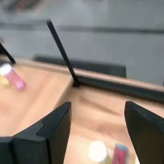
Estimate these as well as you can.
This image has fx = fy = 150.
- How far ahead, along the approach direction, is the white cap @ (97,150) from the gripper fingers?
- Around 0.068 m to go.
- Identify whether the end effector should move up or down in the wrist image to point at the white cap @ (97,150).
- Down, in the image.
